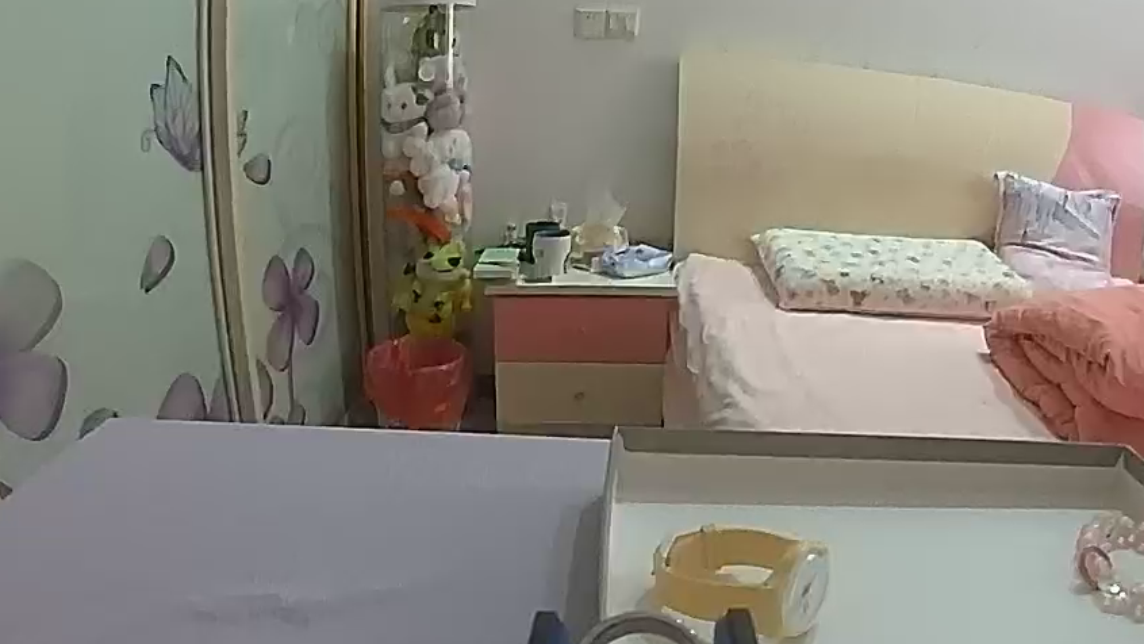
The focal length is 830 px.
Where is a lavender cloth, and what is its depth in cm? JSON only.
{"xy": [207, 629], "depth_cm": 32.4}
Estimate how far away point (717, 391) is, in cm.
148.4
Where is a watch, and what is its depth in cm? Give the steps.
Position in the image: (695, 581)
Edges: (655, 559), (825, 597)
Span in the image = √((825 − 655)² + (597 − 559)²) = 174 px
True span ≈ 7.7 cm
Depth = focal length × true span / span in the image = 830 × 7.7 / 174 = 36.7 cm
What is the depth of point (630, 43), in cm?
207.8
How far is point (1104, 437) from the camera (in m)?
1.223
